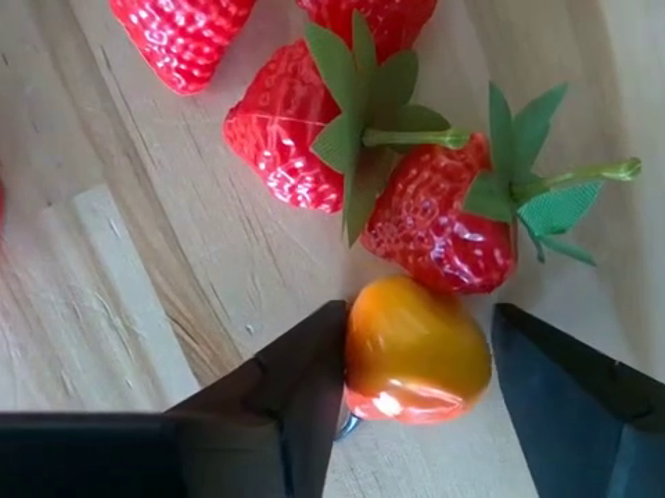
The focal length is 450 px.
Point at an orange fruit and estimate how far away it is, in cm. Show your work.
Position in the image: (416, 350)
Edges: (418, 284), (418, 423)
Span in pixels = 423 - 284 = 139 px
True span ≈ 2.9 cm
Depth = focal length * true span / span in pixels = 450 * 2.9 / 139 = 9.4 cm
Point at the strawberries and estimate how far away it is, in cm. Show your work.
Position in the image: (438, 227)
Edges: (411, 151), (454, 290)
Span in pixels = sqrt((454 - 411)^2 + (290 - 151)^2) = 145 px
True span ≈ 2.8 cm
Depth = focal length * true span / span in pixels = 450 * 2.8 / 145 = 8.7 cm
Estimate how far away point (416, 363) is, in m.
0.088
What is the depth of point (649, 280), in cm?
10.8
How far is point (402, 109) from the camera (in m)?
0.092
